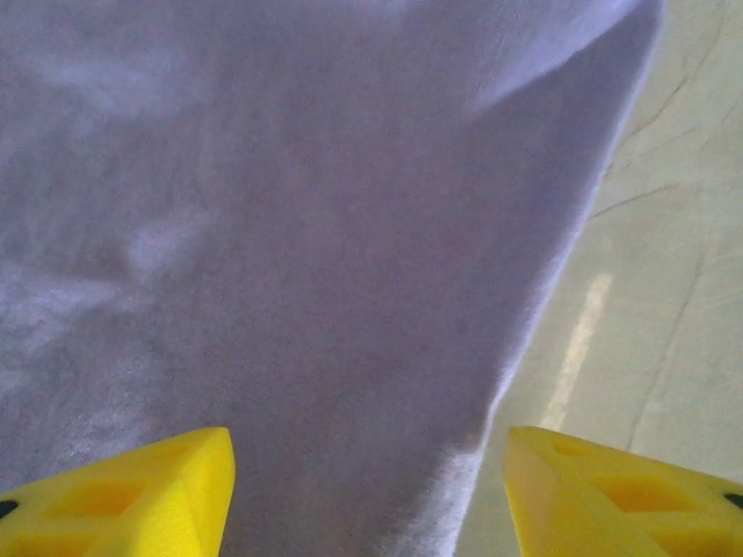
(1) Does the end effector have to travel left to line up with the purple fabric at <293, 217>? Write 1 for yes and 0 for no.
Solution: 1
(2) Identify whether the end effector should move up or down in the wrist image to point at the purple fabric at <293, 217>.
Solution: It has to go up to point at the purple fabric at <293, 217>.
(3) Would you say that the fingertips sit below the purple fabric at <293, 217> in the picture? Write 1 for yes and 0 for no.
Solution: 1.
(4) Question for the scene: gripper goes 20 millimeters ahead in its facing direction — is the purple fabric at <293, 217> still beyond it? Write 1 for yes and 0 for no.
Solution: 1
